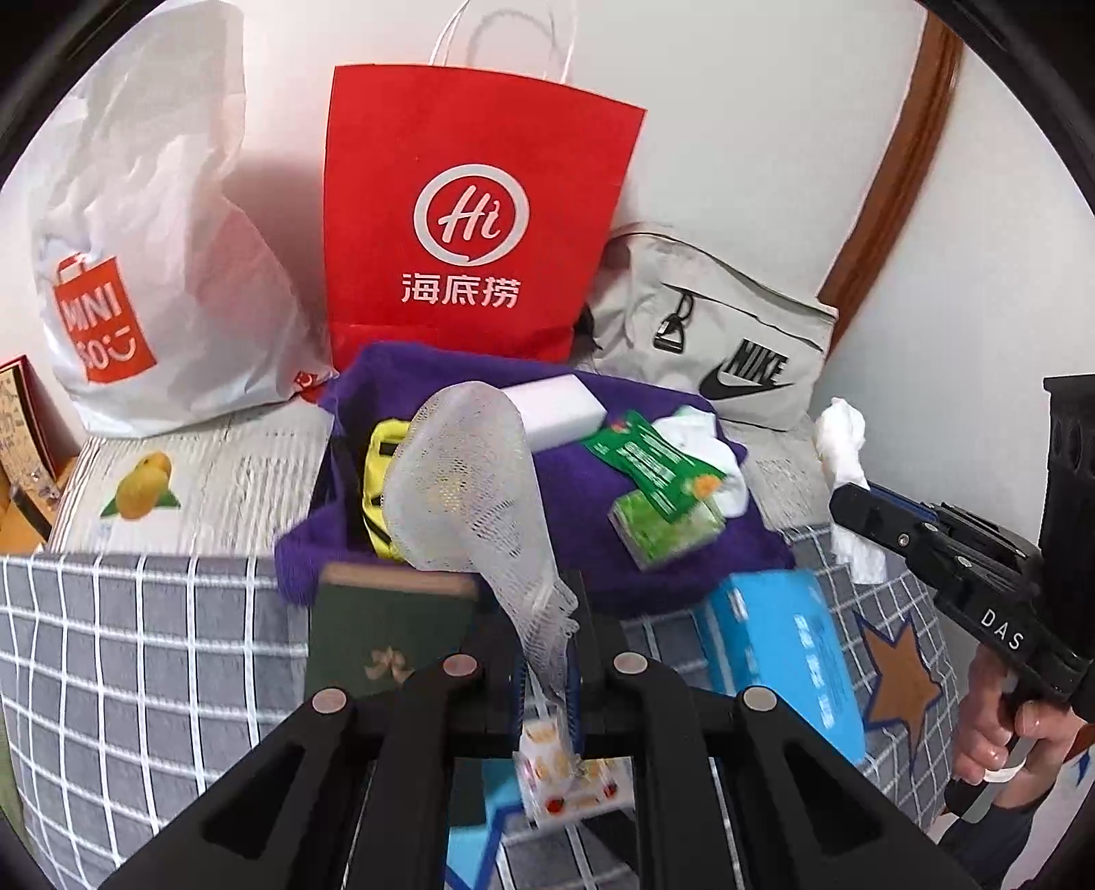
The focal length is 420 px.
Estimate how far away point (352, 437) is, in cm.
26.1
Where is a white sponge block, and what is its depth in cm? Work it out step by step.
Location: (554, 411)
Edges: (547, 379), (567, 443)
Size in the image = sqrt((567 - 547)^2 + (443 - 379)^2) = 67 px
Actual size ≈ 5.7 cm
Depth = focal length * actual size / size in the image = 420 * 5.7 / 67 = 35.7 cm
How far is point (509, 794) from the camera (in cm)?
17.9
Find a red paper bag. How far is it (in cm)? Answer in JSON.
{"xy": [472, 213], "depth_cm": 26.6}
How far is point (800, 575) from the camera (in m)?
0.254
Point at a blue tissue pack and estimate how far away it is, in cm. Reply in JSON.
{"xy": [786, 658], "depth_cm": 20.9}
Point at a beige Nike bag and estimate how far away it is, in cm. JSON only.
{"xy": [712, 341], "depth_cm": 38.3}
